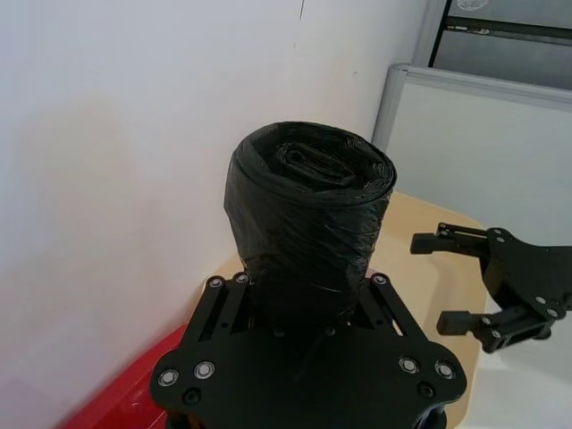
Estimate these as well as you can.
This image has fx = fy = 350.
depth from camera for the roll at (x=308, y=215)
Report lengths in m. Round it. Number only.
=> 0.10
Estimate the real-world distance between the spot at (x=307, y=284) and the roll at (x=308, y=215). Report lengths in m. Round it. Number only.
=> 0.03
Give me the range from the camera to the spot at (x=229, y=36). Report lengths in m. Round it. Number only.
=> 0.26
